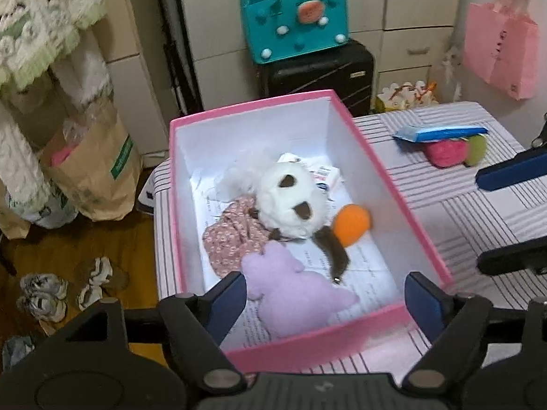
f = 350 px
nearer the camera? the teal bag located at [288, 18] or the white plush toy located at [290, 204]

white plush toy

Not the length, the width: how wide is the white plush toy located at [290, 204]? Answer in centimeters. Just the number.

8.4

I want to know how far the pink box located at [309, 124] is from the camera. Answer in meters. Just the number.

0.455

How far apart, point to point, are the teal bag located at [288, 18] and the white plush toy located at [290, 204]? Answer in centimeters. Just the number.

71.1

